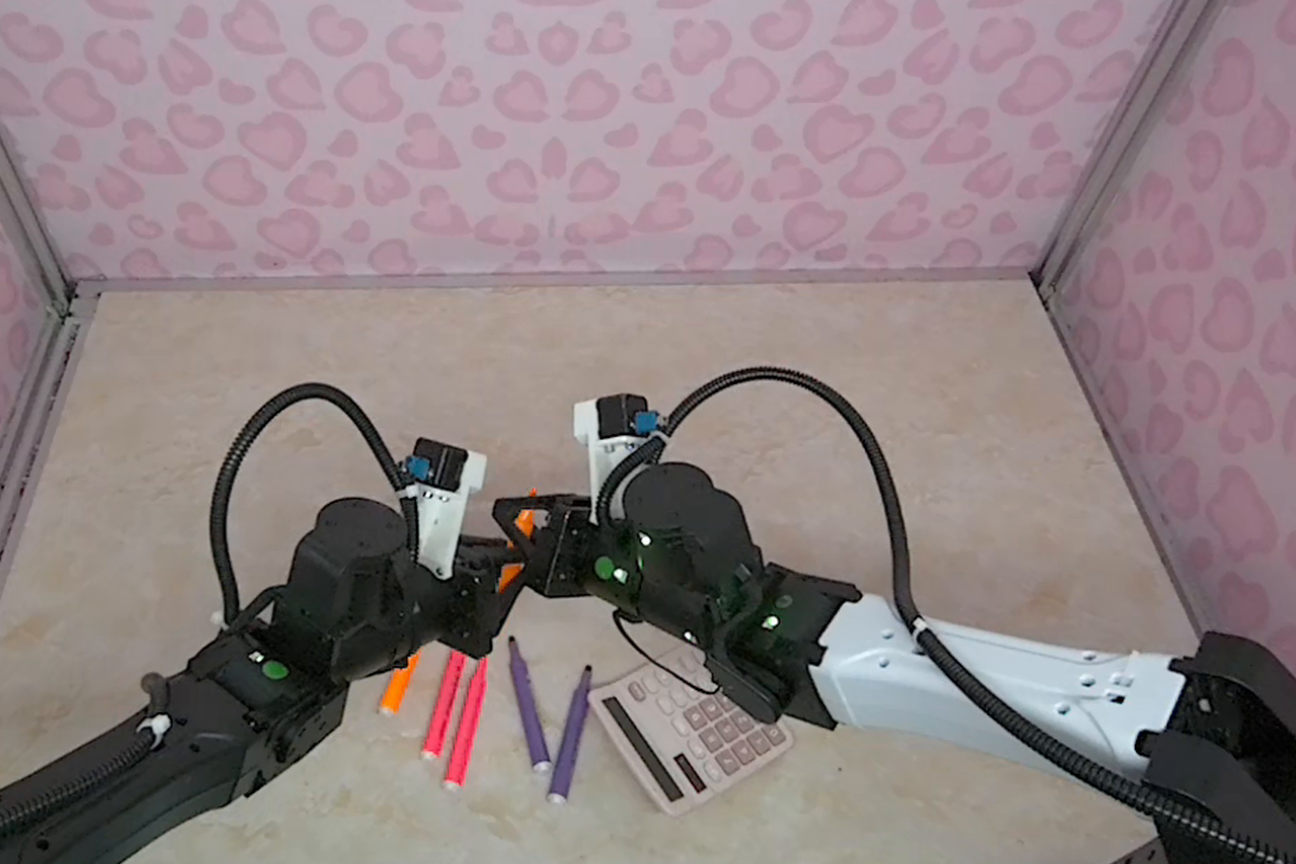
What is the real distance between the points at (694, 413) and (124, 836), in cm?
43.5
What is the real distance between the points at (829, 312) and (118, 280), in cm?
85.0
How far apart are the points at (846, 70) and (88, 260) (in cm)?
88.6
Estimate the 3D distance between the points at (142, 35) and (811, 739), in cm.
89.8
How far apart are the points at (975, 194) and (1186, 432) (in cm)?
33.3
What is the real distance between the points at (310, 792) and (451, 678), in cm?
14.8
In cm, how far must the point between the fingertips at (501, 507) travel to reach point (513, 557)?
4.9
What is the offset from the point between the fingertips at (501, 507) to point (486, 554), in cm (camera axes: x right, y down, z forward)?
-1.1, 2.4, -7.3
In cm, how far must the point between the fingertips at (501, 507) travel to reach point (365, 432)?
16.0
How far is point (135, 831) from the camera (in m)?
0.52
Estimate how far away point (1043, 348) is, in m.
1.18
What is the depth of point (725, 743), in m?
0.87
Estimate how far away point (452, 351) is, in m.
1.17
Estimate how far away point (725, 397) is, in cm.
72.7
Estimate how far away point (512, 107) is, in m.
1.10
